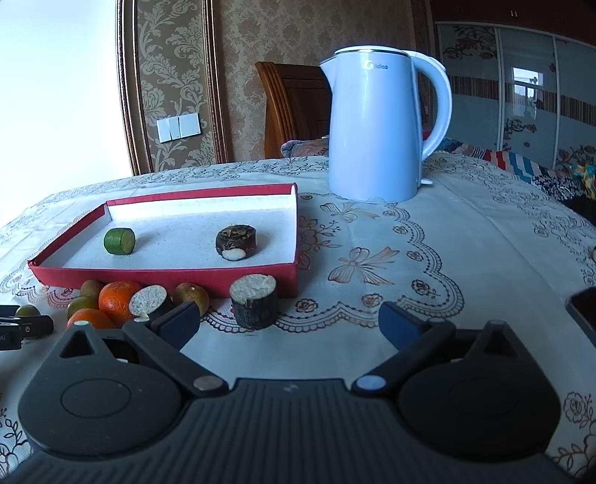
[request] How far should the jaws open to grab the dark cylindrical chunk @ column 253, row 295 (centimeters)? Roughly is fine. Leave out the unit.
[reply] 3
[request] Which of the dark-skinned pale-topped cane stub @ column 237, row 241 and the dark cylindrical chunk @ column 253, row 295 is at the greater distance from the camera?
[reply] dark-skinned pale-topped cane stub
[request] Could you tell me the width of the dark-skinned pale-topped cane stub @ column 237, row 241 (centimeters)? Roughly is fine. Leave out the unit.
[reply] 4
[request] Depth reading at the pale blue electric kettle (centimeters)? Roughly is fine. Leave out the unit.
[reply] 37
